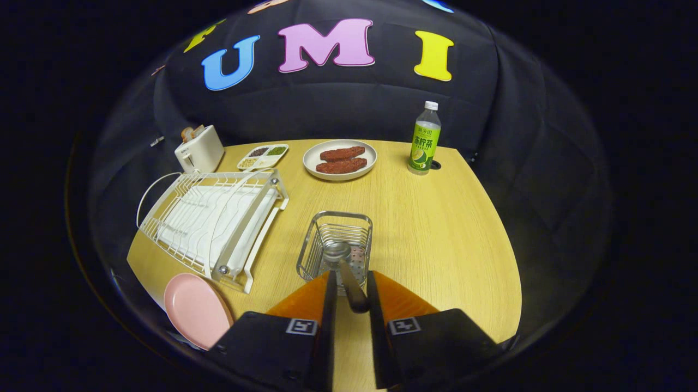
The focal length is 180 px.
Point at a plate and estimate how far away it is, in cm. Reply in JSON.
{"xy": [311, 158], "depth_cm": 47.1}
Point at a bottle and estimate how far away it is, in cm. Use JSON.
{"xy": [427, 127], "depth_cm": 33.4}
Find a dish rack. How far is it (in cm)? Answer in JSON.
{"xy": [209, 218], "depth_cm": 31.0}
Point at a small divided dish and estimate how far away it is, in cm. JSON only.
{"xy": [263, 161], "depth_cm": 46.7}
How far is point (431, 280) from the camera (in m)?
0.23
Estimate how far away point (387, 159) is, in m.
0.47
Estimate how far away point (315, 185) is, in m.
0.40
